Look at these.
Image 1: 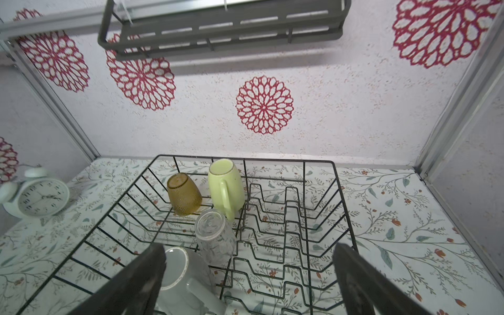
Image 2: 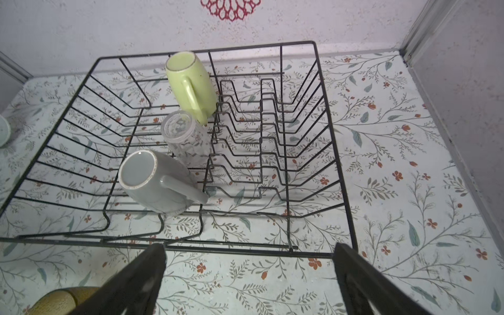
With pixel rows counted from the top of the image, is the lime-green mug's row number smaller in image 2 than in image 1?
yes
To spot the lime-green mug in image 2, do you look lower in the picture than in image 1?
no
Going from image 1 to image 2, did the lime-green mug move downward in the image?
no
